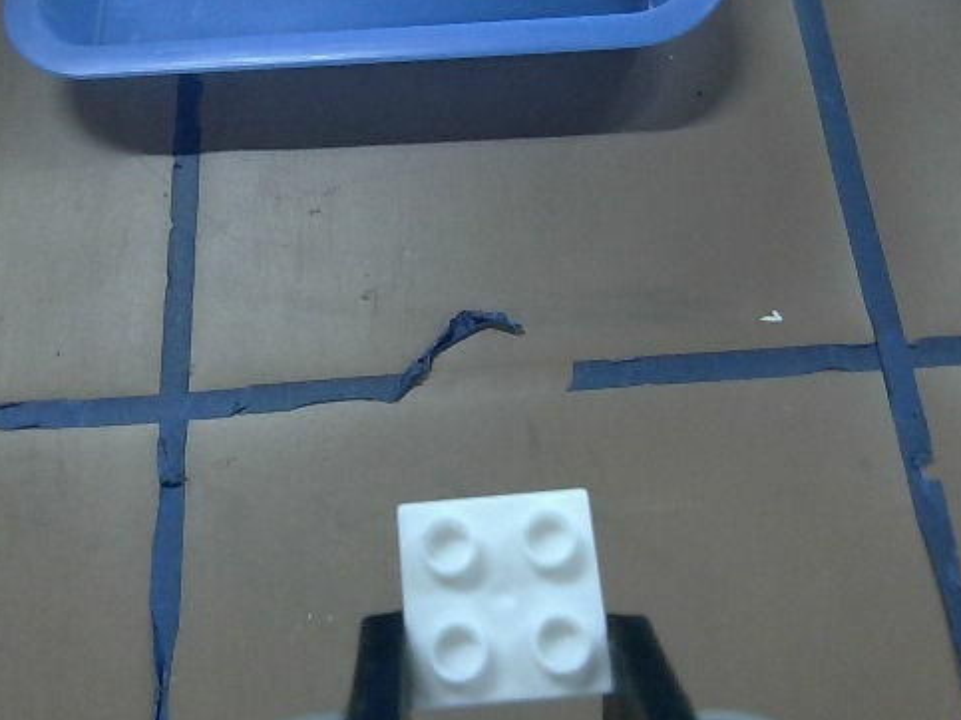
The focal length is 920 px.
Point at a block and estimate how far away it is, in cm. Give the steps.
Location: (502, 587)
Endpoints: (494, 497), (512, 702)
Apparent size = √((512 - 494)² + (702 - 497)²) = 206 px
True size ≈ 3.1 cm
Distance = focal length × true size / apparent size = 920 × 3.1 / 206 = 13.8 cm
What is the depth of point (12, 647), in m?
0.29
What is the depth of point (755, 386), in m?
0.30
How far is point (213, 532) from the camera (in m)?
0.30
